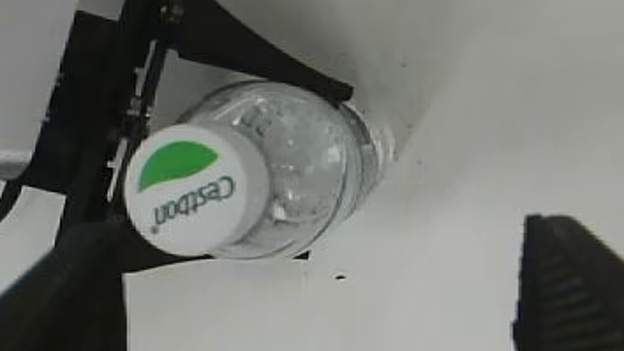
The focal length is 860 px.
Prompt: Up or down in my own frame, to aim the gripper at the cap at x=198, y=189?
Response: Move the gripper down.

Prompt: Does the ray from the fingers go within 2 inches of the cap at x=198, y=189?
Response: yes

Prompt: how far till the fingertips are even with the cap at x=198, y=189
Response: 3.1 inches ahead.

